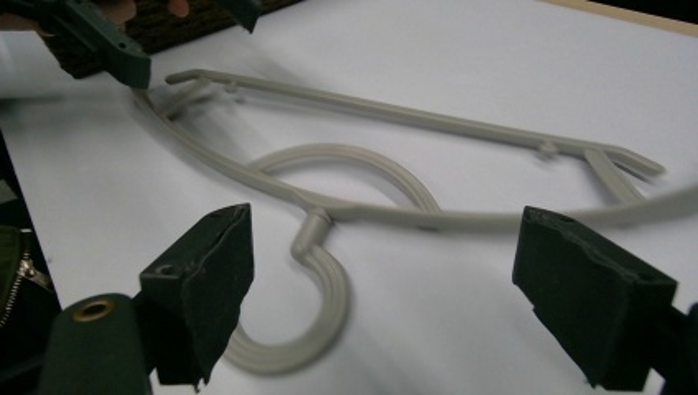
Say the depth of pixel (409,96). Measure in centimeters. 28.4
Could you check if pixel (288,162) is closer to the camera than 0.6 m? yep
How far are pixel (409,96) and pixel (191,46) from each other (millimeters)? 236
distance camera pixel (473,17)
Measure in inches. 14.9
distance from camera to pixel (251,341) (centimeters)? 15.8
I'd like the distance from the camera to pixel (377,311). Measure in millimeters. 165
